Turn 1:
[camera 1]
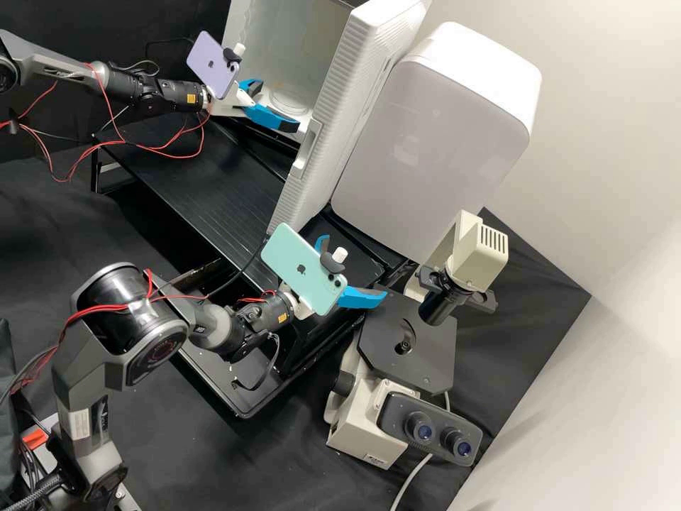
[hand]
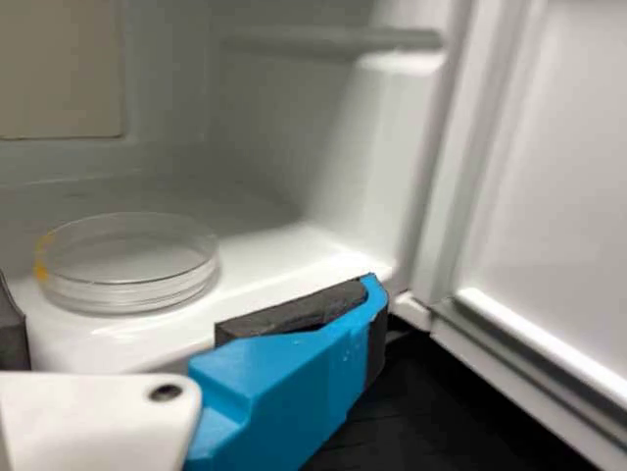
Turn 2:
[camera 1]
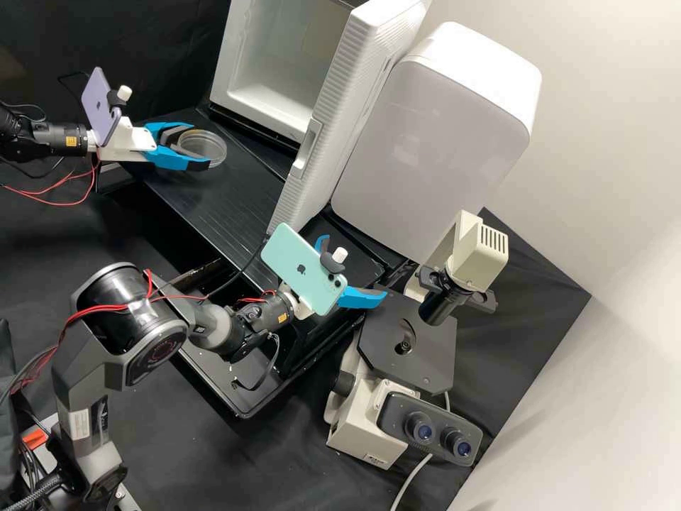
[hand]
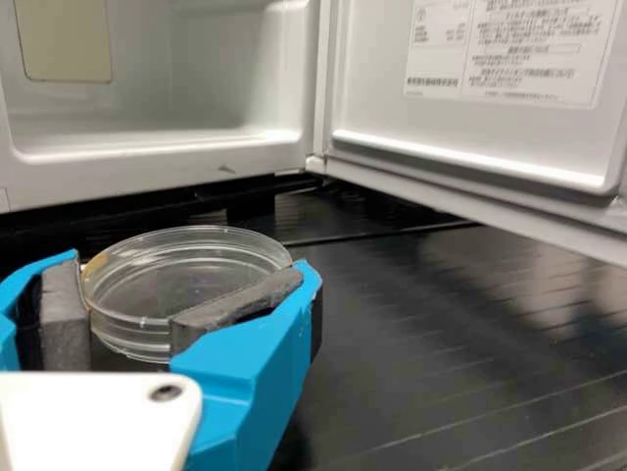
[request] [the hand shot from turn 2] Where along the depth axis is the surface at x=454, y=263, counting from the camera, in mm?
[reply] 354 mm
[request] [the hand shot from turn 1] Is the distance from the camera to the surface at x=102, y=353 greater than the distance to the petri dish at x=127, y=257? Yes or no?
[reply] no
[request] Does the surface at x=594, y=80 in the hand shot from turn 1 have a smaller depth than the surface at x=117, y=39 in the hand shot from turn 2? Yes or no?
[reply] yes
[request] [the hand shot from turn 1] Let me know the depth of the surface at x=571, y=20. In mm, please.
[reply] 191 mm
